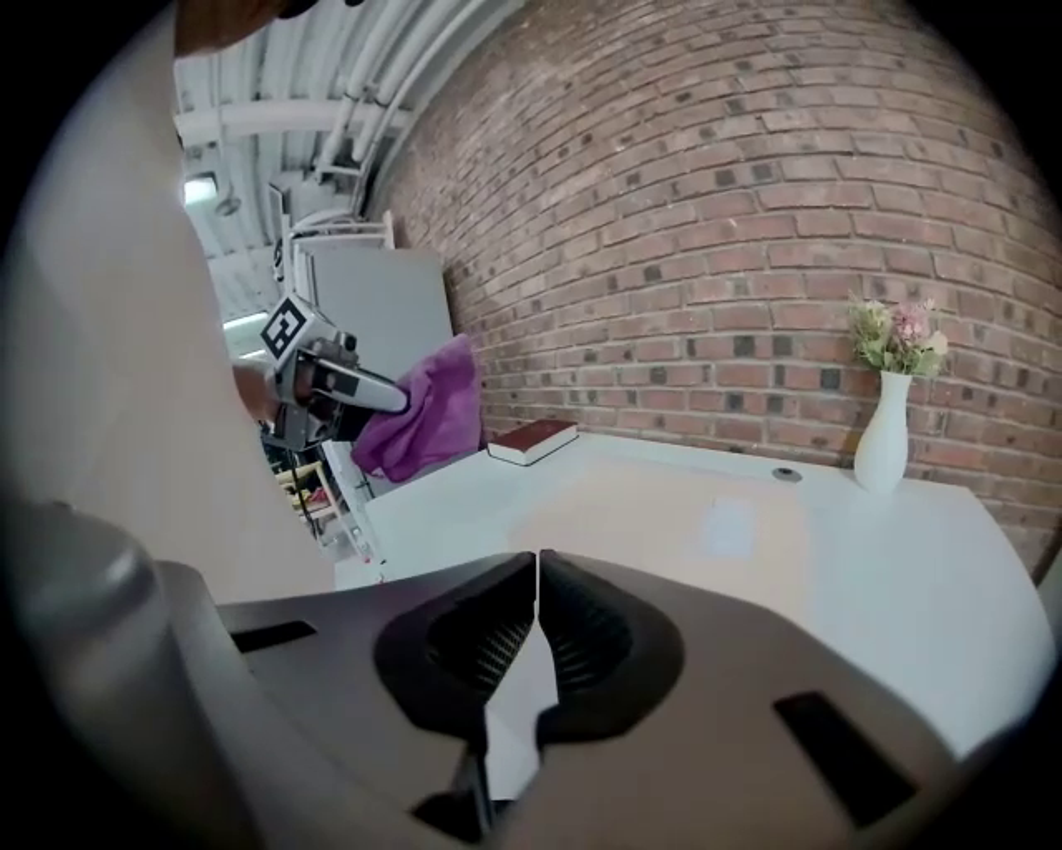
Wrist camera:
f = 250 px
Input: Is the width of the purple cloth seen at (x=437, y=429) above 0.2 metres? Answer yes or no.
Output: no
